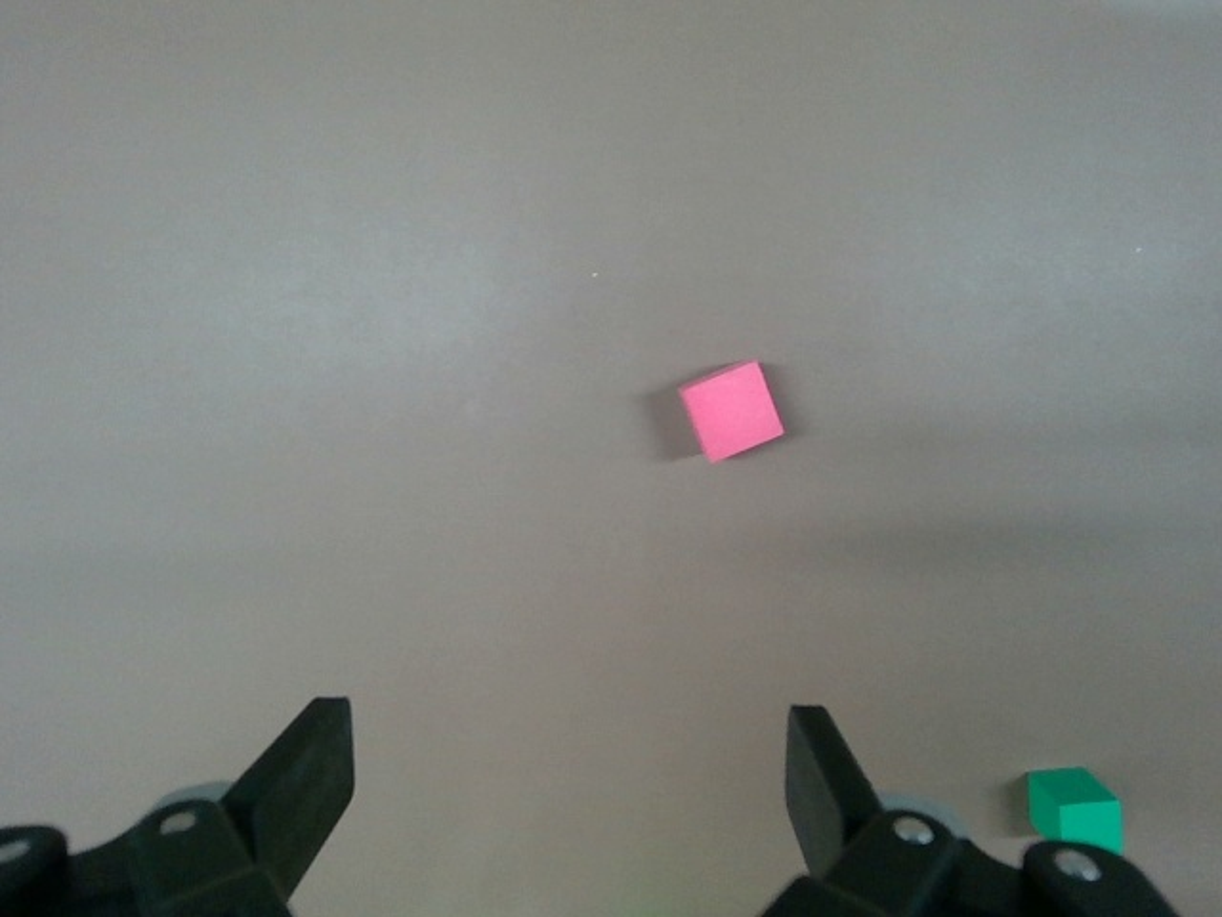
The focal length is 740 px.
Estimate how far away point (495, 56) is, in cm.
57.6
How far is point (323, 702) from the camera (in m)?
0.147
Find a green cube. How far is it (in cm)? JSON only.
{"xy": [1072, 807], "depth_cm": 60.5}
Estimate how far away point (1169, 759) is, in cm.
64.5
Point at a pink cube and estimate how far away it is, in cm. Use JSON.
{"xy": [732, 409], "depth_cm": 55.2}
